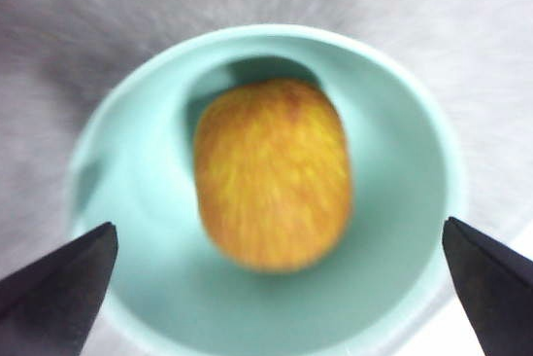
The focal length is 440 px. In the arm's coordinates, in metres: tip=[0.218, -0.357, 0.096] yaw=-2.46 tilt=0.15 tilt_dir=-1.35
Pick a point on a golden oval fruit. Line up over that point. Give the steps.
Golden oval fruit: at (273, 174)
Going straight down, the gripper lands at: (280, 197)
Gap right in the image ≈ -0.002 m
Gap up in the image ≈ 0.008 m
Image right, in the arm's axes = (cos(yaw), sin(yaw)) = (cos(-2.46), sin(-2.46)) = (-0.777, -0.630)
Image up, in the arm's axes = (-sin(yaw), cos(yaw)) = (0.630, -0.777)
Move = gap right × image right + gap up × image up = -0.002 × (-0.777, -0.630) + 0.008 × (0.630, -0.777) = (0.007, -0.005) m
Goal = tip + move = (0.218, -0.357) + (0.007, -0.005) = (0.225, -0.362) m
Distance to move = √(0.007² + (-0.005)²) = 0.009 m
Lined up before moving (within 0.02 m)? 0.009 < 0.02, so yes
